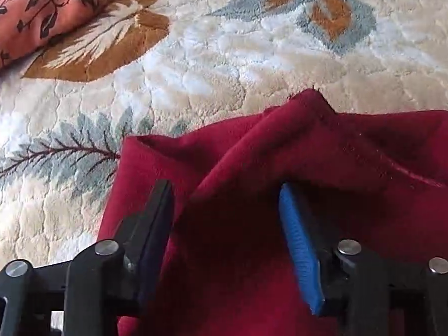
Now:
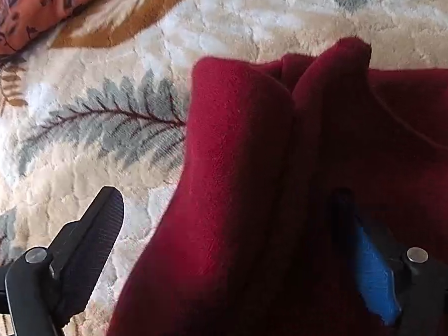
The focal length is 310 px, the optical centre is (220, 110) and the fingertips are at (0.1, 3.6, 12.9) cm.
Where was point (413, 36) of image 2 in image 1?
[401, 78]
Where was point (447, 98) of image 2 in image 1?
[436, 138]
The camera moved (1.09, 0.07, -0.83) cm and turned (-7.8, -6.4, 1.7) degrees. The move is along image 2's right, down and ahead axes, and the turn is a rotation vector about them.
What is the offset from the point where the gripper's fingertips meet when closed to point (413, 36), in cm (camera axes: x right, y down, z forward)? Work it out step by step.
Match in image 1: (401, 78)
Lens distortion: too large to triangulate
Estimated depth ≈ 15.2 cm
Right of the camera ≈ 11.2 cm
Down from the camera ≈ -4.3 cm
Offset = (right, down, depth) - fingertips = (11.2, -4.3, 15.2) - (0.1, 3.6, 12.9) = (11.1, -7.9, 2.3) cm
Would the fingertips close on that exact spot? no
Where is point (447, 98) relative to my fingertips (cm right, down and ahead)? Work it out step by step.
Match in image 1: (436, 138)
Lens distortion: large, but it mostly cancels out here
With the camera's turn undone = (436, 138) rotated by (7.8, 6.4, -1.7) degrees = (492, 89)
Disparity in x = 492 - 447 = 45 px
Pixels from centre = 492 - 220 = 272 px
Depth = (focal length × move right - pixels from centre × move ahead) / disparity = (310 × 1.09 - 272 × (-0.83)) / 45 = (337.9 - (-225.76)) / 45 = 563.66 / 45 = 12.5 cm
Right of the camera ≈ 11.4 cm
Down from the camera ≈ -0.6 cm
Offset = (right, down, depth) - fingertips = (11.4, -0.6, 12.5) - (0.1, 3.6, 12.9) = (11.3, -4.2, -0.4) cm
Would the fingertips close on that exact spot? no
